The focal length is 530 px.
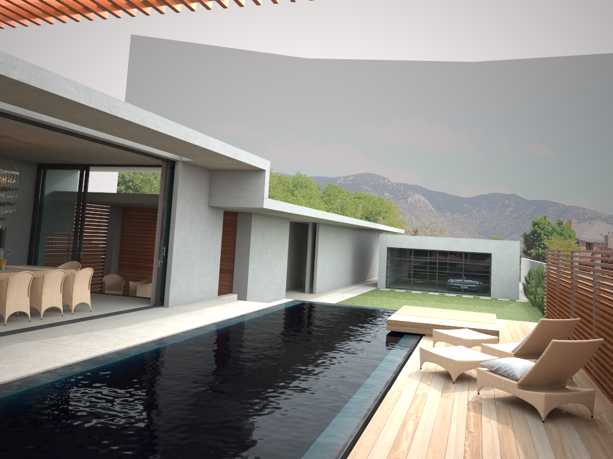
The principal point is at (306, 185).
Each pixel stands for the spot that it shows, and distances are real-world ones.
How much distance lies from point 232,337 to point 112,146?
4359 millimetres

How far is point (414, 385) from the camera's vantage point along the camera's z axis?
6338mm

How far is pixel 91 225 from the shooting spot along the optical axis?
661 inches

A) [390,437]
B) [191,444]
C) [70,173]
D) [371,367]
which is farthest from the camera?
[70,173]

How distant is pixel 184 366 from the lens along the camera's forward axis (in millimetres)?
6693

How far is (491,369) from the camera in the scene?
602cm

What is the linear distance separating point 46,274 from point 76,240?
175 inches

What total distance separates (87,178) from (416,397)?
422 inches

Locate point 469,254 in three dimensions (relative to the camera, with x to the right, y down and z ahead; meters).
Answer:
(8.06, 3.46, 26.24)

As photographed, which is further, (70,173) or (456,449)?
(70,173)

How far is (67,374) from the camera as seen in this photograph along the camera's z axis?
19.8 ft

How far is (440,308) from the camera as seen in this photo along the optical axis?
1975cm

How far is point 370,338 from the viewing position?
30.5ft

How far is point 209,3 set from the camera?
129 inches

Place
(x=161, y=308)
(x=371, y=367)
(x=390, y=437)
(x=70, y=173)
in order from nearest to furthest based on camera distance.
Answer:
1. (x=390, y=437)
2. (x=371, y=367)
3. (x=161, y=308)
4. (x=70, y=173)

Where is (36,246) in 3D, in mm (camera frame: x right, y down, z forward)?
(-7100, 1614, 13896)

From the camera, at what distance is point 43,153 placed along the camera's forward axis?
12.0 metres

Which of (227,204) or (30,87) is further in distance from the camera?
(227,204)

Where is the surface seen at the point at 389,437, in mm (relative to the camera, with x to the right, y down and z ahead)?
(725, 2207, 4625)

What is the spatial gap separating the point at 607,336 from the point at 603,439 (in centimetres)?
187

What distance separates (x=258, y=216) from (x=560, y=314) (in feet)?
29.3

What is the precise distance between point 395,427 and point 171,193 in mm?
8386

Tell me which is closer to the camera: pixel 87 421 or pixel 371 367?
pixel 87 421
